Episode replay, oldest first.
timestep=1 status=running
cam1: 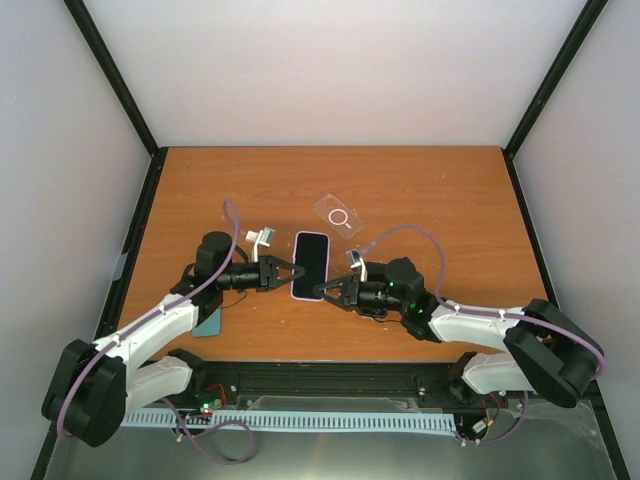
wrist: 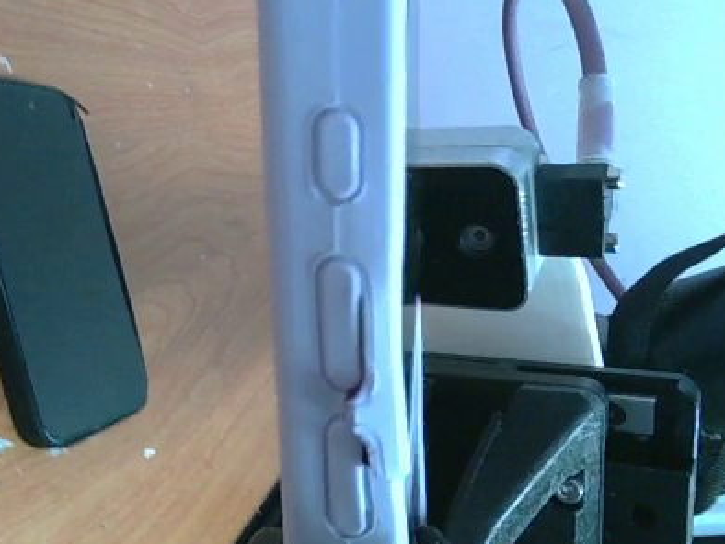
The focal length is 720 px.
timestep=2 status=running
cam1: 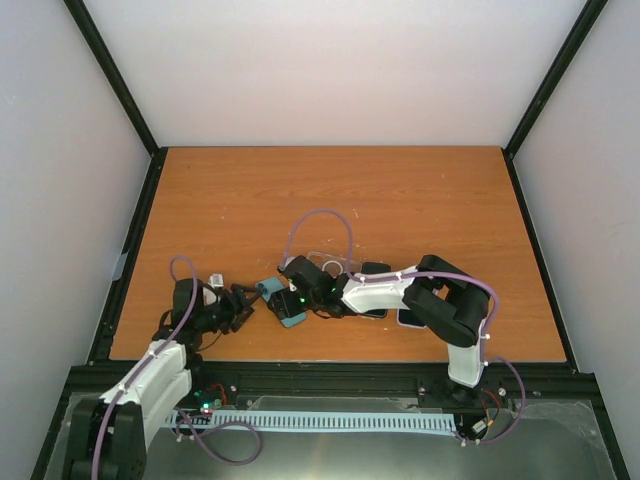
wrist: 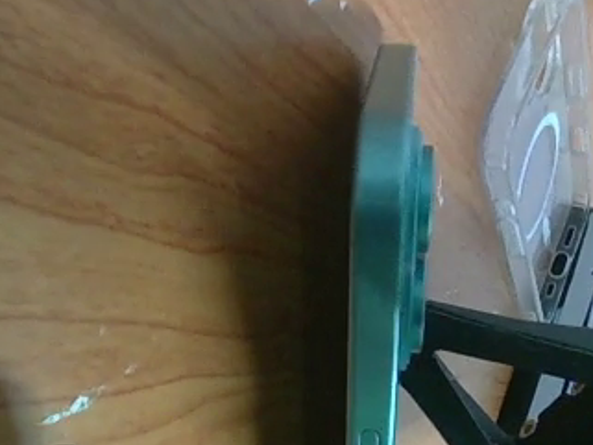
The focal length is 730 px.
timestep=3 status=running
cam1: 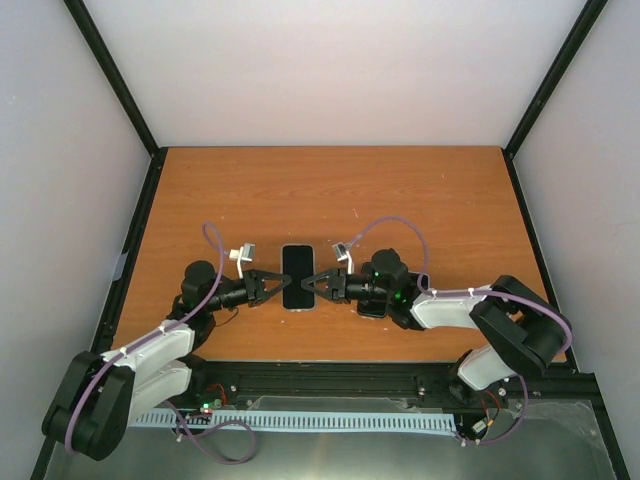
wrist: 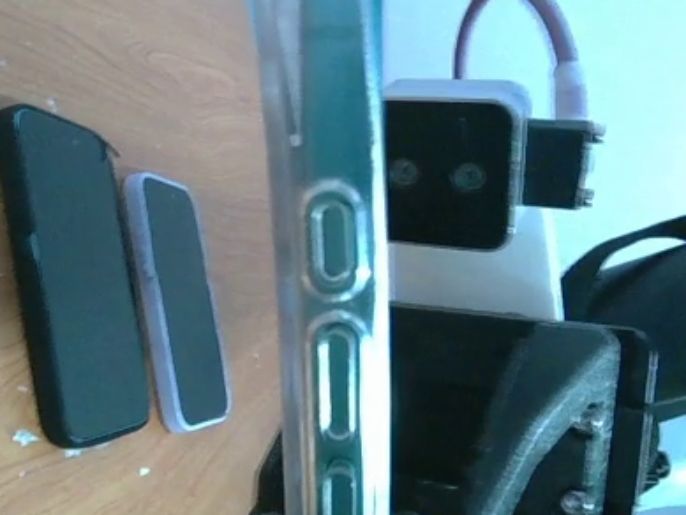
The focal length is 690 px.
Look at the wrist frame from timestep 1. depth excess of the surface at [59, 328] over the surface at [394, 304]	8.9 inches
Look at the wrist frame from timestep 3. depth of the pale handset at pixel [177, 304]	15.6 inches
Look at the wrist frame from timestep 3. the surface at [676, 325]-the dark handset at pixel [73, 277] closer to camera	the surface at [676, 325]
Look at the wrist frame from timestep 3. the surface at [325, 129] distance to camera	2.7 inches
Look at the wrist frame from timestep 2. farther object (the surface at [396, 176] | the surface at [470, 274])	the surface at [470, 274]
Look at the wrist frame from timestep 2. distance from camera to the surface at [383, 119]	4.3 inches
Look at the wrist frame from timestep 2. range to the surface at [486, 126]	8.8 inches
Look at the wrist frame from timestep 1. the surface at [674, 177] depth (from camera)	27.3 inches
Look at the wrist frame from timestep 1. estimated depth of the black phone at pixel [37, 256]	11.3 inches
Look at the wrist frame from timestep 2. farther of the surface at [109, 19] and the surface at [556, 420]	the surface at [556, 420]
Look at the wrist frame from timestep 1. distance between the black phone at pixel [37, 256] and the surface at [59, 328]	1.2 inches
